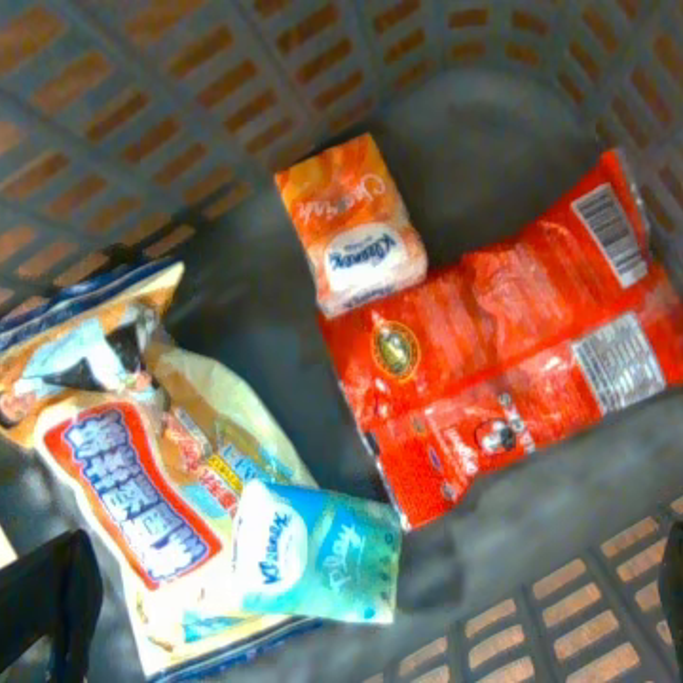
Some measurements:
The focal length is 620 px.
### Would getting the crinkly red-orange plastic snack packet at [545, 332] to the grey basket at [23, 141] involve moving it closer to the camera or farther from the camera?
Closer.

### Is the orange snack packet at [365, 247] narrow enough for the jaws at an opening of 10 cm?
Yes.

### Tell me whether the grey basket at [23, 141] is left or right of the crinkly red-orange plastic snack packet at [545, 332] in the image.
Left.

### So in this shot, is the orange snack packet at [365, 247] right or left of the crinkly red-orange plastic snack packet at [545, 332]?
Left.

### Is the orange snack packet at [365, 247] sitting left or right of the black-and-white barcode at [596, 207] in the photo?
Left.

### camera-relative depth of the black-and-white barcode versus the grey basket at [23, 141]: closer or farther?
Farther.

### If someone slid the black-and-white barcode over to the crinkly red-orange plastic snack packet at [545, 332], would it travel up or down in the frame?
Down.

